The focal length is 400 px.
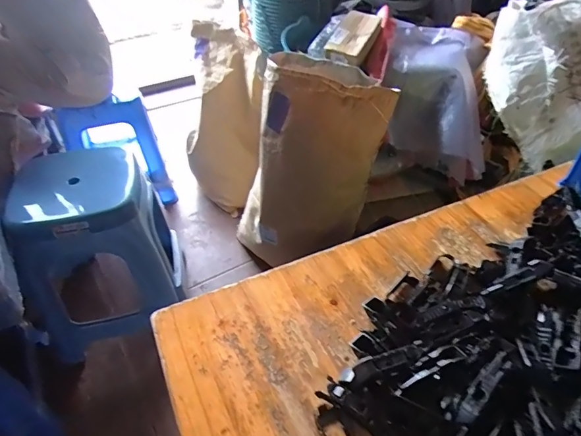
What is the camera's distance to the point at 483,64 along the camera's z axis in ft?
4.474

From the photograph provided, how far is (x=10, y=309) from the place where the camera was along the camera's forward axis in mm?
688

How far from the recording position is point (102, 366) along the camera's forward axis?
1.107 m

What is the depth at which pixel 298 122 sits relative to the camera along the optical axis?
101.1cm

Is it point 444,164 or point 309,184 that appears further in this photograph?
point 444,164

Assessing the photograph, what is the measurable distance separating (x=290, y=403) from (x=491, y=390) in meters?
0.160

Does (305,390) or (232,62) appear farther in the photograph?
(232,62)

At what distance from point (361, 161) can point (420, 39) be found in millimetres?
648

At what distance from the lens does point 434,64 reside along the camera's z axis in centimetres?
130.3

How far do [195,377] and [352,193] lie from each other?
2.880 feet

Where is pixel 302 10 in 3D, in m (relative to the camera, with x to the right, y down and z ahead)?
(0.041, -0.703, 1.350)

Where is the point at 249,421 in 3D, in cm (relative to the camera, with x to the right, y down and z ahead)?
(-3.4, 16.6, 32.4)

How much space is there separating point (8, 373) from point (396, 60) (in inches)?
53.31

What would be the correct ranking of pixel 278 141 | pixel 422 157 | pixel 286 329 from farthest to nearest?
pixel 422 157
pixel 278 141
pixel 286 329

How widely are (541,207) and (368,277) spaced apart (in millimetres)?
256

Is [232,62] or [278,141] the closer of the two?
[278,141]

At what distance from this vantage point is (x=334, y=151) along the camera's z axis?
1084mm

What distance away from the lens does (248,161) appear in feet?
5.690

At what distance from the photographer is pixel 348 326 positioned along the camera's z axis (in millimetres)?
392

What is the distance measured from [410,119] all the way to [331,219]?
1.766 feet

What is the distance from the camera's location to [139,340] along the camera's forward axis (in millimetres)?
1092

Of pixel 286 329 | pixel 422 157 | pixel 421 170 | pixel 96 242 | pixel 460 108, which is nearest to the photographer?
pixel 286 329

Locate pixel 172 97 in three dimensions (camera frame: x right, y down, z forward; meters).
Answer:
(-0.603, -0.616, 2.029)
